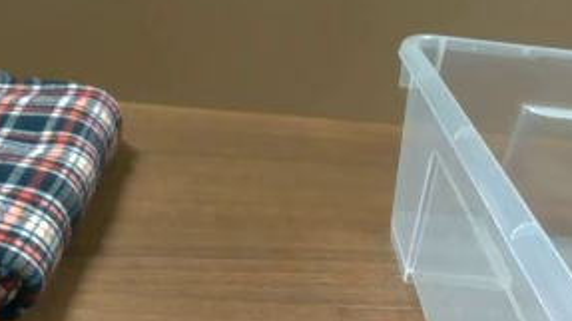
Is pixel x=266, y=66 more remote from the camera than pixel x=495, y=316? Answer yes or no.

yes

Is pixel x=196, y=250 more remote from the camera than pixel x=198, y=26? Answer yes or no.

no

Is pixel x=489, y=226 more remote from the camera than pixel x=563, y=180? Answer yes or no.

no

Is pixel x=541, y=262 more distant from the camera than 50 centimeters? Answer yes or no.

no

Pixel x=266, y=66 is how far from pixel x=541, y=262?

I get 42.7 centimeters.

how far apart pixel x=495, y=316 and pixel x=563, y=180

Roughly 23.1 centimeters in a straight line.

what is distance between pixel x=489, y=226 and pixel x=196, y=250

~22.0 centimeters

